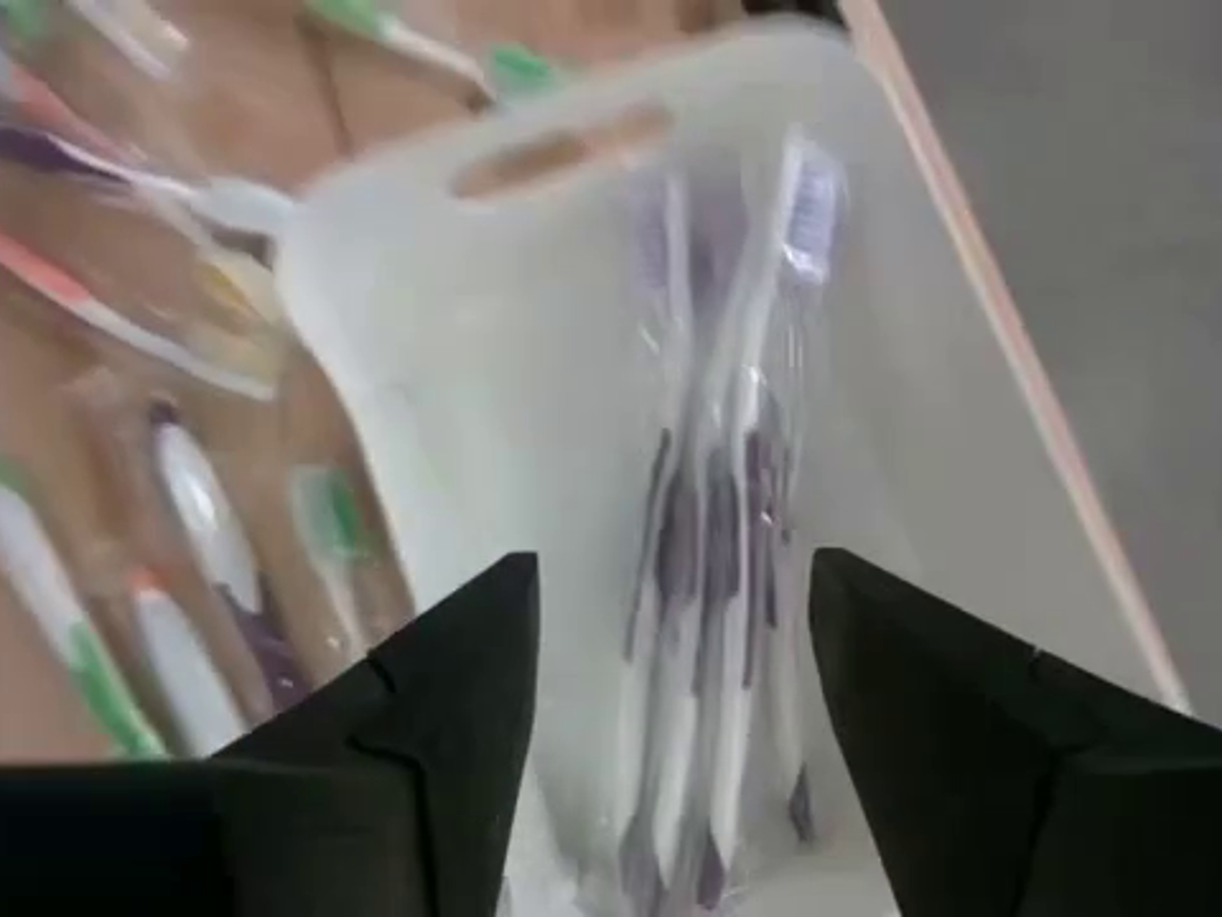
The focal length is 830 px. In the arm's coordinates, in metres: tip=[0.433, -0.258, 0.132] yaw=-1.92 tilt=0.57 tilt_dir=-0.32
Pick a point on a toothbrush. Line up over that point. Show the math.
Toothbrush: pixel (16, 538)
Going straight down, the gripper lands at: (665, 607)
Error right in the image ≈ -0.183 m
Error up in the image ≈ 0.020 m
Image right, in the arm's axes = (cos(yaw), sin(yaw)) = (cos(-1.92), sin(-1.92)) = (-0.342, -0.940)
Image up, in the arm's axes = (-sin(yaw), cos(yaw)) = (0.940, -0.342)
Move = error right × image right + error up × image up = -0.183 × (-0.342, -0.940) + 0.020 × (0.940, -0.342) = (0.081, 0.165) m
Target = tip + move = (0.433, -0.258) + (0.081, 0.165) = (0.514, -0.093) m
Length of the move = √(0.081² + 0.165²) = 0.184 m
Lined up already (within 0.02 m)? 0.184 ≥ 0.02, so no
